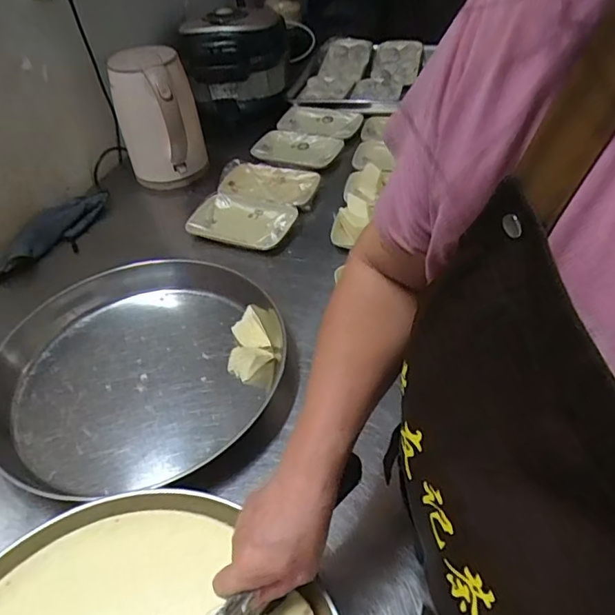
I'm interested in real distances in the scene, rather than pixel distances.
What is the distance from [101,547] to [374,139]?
90.7 centimetres

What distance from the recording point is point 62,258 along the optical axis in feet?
3.142

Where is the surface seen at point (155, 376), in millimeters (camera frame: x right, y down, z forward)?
(-211, 96, 712)

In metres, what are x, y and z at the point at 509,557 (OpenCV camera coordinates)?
(0.106, 0.131, 0.270)

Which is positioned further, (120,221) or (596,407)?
(120,221)

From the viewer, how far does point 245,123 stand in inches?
49.49

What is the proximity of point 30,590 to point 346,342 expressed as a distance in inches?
14.90

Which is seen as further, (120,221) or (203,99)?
(203,99)

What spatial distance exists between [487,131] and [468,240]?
0.055 metres

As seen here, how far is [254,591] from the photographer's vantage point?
1.351ft

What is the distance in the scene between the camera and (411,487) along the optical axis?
1.125 ft

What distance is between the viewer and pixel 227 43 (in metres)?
1.161

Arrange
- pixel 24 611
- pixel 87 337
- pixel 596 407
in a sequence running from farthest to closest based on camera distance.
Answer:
1. pixel 87 337
2. pixel 24 611
3. pixel 596 407

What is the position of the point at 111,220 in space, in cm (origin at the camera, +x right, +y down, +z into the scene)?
(-38.8, -17.1, 101.6)

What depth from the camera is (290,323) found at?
0.779m

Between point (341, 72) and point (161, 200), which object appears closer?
point (161, 200)

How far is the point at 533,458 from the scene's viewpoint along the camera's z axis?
0.254 m

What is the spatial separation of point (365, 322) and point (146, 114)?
80.9 centimetres

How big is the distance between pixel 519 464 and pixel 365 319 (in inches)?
7.20

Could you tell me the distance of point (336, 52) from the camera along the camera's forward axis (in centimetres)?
142.6

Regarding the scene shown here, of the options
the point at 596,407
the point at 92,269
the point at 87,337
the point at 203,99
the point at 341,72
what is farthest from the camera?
the point at 341,72

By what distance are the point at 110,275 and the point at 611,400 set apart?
76.0cm

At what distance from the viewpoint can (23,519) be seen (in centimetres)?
58.2
